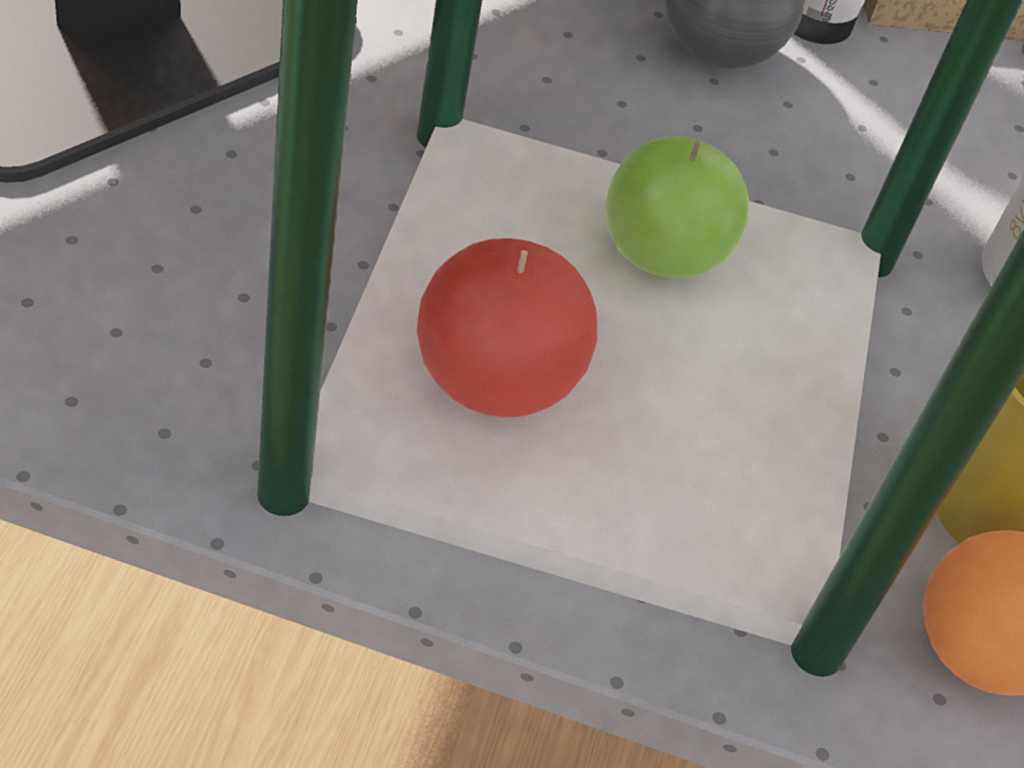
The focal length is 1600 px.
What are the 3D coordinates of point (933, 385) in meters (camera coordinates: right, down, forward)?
(0.193, 0.001, 0.736)

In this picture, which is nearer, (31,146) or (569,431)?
(569,431)

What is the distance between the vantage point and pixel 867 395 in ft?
2.381

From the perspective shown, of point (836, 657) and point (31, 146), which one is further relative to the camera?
point (31, 146)

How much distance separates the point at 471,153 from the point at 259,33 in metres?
0.132

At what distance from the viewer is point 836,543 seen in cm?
65.1

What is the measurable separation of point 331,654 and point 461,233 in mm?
768

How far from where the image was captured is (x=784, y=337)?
2.360 feet

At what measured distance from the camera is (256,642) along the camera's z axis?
141.6 cm

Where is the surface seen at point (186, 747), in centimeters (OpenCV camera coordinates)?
(-27.3, 30.4, 134.4)

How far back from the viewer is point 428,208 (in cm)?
73.7

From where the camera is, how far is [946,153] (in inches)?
28.19

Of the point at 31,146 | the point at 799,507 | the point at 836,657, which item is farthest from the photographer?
the point at 31,146

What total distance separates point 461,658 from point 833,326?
0.237 m

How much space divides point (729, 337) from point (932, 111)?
0.132m

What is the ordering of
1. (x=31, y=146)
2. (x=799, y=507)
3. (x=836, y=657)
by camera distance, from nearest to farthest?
(x=836, y=657), (x=799, y=507), (x=31, y=146)

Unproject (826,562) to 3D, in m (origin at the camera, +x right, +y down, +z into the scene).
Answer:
(0.126, 0.072, 0.644)

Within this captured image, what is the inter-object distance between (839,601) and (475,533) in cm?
14.2

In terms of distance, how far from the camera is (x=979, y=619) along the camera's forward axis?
599 millimetres

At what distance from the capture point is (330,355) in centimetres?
69.3

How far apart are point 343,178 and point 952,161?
1.051 feet

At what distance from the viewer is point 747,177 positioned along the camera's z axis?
0.807 metres

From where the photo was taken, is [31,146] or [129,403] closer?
[129,403]
